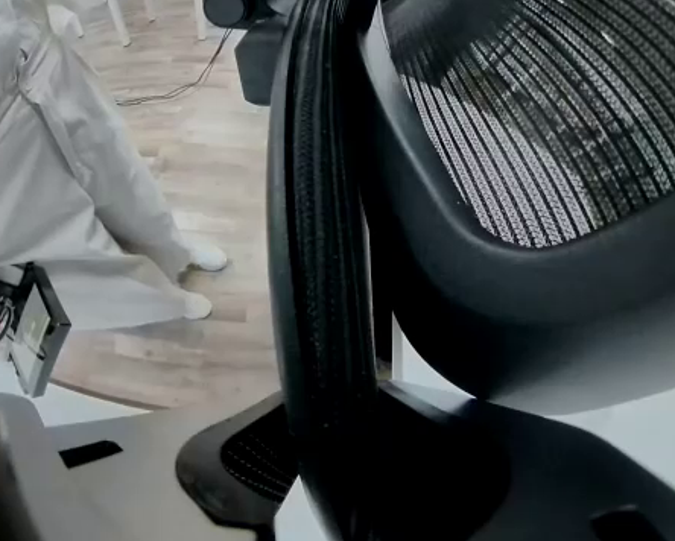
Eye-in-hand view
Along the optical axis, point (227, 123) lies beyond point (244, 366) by 166 millimetres.
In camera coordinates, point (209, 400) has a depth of 803 millimetres.
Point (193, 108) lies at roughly 999 millimetres from the camera.
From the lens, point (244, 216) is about 978 millimetres away.
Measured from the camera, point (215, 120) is 1020 millimetres away.
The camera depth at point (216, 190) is 963 millimetres.
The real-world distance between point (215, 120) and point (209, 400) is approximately 1359 millimetres.
